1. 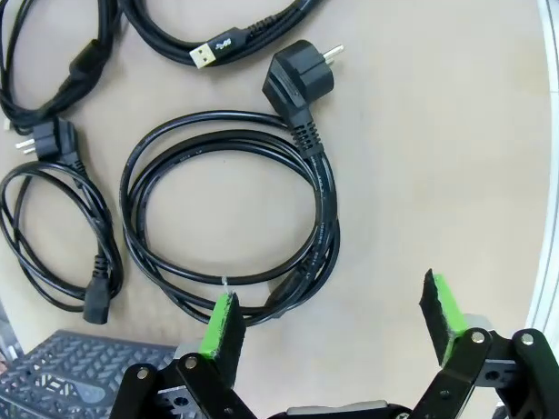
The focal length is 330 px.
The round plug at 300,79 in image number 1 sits 0.175 m from the camera.
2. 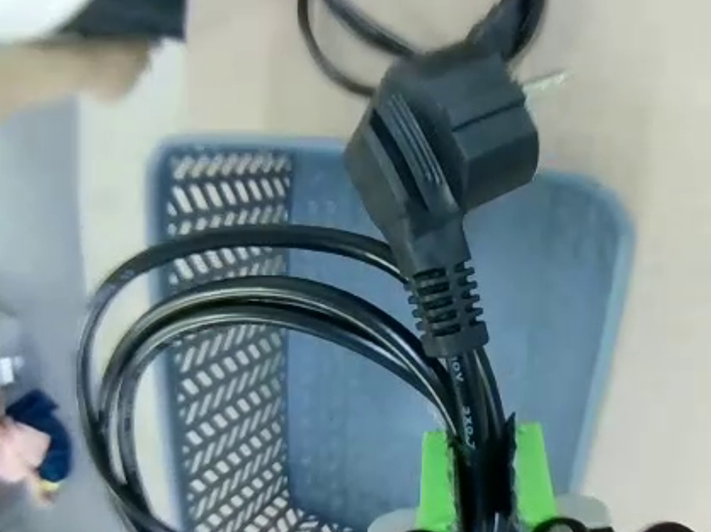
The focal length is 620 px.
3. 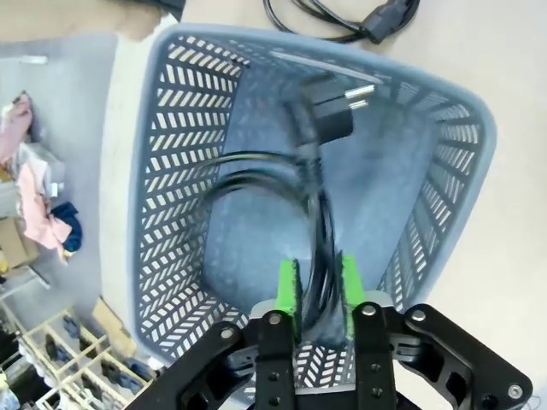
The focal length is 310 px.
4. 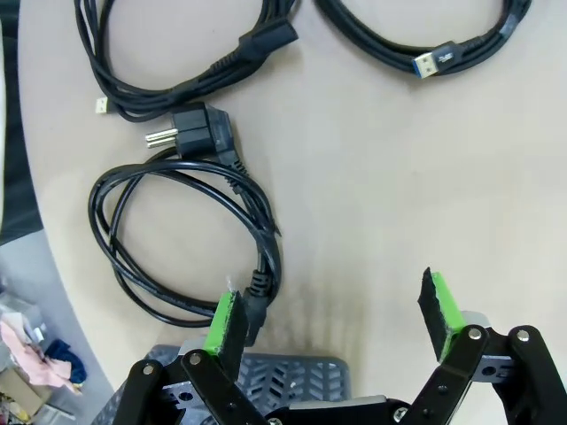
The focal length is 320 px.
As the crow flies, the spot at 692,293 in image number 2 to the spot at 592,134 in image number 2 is 0.105 m.
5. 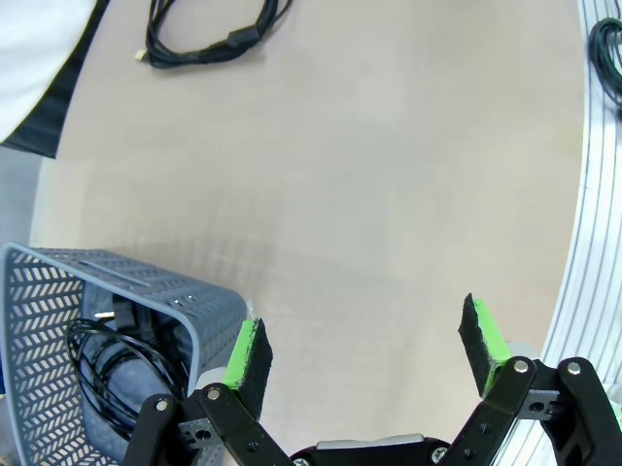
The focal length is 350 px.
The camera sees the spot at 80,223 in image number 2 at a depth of 1.868 m.
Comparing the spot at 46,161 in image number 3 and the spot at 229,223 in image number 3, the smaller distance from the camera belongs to the spot at 229,223 in image number 3.
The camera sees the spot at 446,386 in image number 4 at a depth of 0.070 m.
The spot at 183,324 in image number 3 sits 0.330 m from the camera.
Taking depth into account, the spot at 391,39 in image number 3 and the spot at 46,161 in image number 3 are 2.263 m apart.
